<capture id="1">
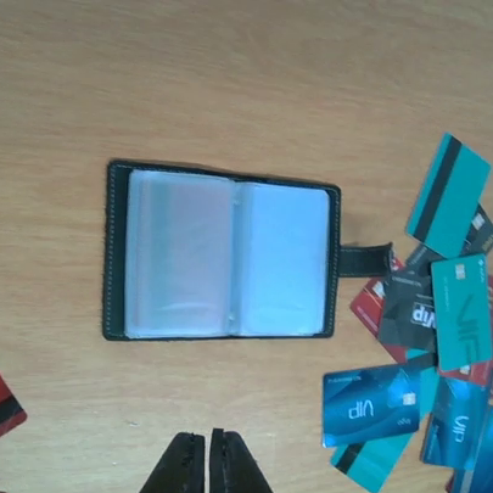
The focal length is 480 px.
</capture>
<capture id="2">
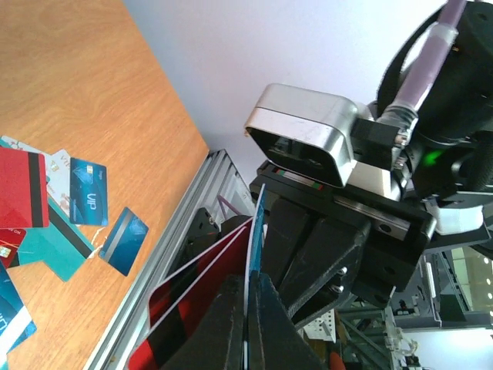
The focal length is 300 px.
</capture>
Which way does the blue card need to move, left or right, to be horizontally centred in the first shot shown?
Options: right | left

left

